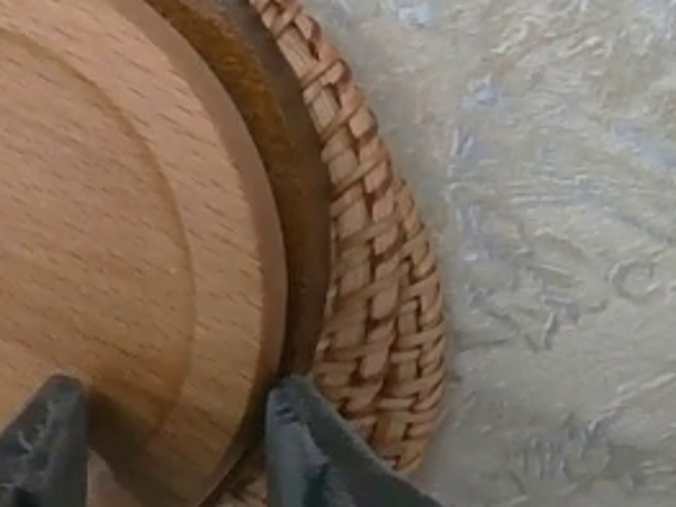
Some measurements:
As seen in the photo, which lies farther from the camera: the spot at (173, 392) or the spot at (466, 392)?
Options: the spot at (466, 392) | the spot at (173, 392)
the spot at (466, 392)

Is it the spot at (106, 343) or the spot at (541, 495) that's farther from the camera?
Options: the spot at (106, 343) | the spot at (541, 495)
the spot at (541, 495)

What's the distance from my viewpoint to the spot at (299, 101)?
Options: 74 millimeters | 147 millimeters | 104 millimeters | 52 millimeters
147 millimeters

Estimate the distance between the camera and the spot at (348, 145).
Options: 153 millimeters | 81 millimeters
153 millimeters

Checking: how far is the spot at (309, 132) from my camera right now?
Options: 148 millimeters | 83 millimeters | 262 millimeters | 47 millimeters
148 millimeters

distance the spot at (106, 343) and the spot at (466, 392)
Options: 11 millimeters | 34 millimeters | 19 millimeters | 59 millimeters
59 millimeters

